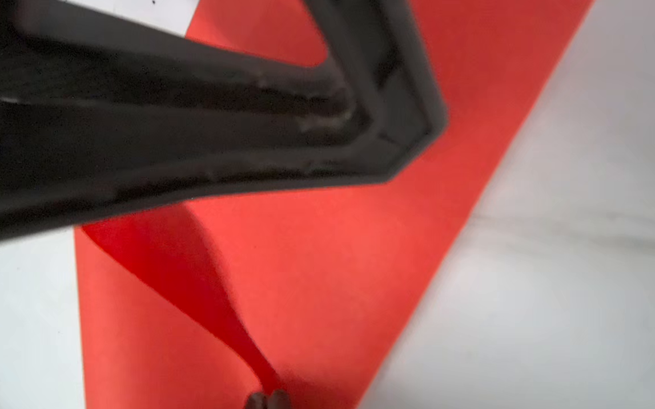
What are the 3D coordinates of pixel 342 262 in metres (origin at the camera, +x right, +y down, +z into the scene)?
(0.003, 0.013, 0.098)

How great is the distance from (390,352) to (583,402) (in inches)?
1.47

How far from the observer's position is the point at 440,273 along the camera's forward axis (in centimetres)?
9.6

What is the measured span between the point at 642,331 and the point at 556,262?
0.059 ft

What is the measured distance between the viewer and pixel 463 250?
0.313 ft

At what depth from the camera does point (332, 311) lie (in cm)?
9.8

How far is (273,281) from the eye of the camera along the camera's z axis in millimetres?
101

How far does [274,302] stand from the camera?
101 millimetres

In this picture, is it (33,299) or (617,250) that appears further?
(33,299)

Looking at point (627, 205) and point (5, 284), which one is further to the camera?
point (5, 284)

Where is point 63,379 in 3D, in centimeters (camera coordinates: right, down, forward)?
(-8.6, 5.4, 11.4)

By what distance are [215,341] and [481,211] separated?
73mm

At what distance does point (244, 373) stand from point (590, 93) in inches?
3.99

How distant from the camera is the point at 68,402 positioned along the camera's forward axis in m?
0.11

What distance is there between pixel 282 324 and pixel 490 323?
0.05 m

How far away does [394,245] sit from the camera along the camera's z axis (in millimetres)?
97

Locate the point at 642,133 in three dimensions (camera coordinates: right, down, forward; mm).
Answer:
(64, -14, 92)

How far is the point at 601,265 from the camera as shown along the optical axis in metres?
0.09

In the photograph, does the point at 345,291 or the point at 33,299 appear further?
the point at 33,299

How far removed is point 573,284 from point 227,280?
8.0cm

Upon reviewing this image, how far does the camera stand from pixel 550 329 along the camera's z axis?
0.09 meters
